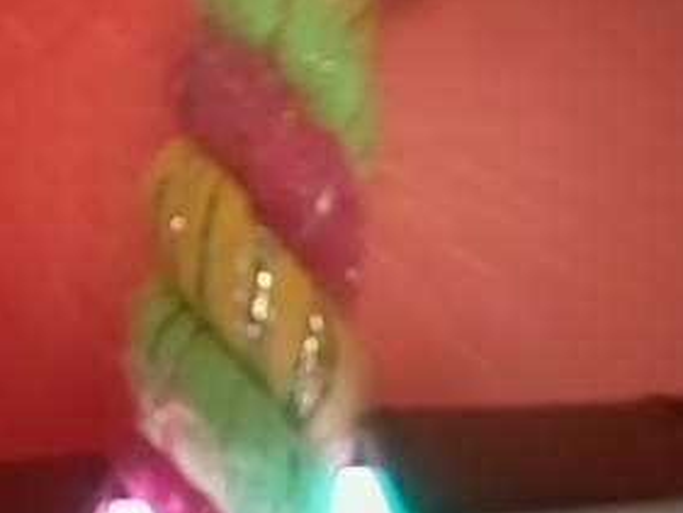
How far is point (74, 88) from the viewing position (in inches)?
4.20

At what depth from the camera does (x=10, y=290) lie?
0.345 feet

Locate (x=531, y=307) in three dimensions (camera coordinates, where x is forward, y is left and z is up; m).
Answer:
(0.117, -0.027, -0.007)

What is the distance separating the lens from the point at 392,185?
113 mm

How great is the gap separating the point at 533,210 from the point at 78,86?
66 mm

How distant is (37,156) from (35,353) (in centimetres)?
2.7

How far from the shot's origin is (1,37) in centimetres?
10.5

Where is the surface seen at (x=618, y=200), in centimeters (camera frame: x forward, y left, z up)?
(11.8, -4.0, 0.8)

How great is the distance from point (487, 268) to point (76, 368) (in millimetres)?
58

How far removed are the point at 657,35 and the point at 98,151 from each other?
8.2 centimetres

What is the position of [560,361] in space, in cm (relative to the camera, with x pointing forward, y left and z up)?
(11.7, -3.1, -1.5)

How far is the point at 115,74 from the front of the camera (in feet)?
0.352

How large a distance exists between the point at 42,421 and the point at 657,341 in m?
0.087

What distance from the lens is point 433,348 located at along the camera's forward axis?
11.5 cm

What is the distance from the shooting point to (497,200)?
0.116m

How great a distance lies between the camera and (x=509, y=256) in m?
0.116

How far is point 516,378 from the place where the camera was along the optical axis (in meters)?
0.116

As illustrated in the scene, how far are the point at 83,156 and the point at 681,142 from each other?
0.280 feet
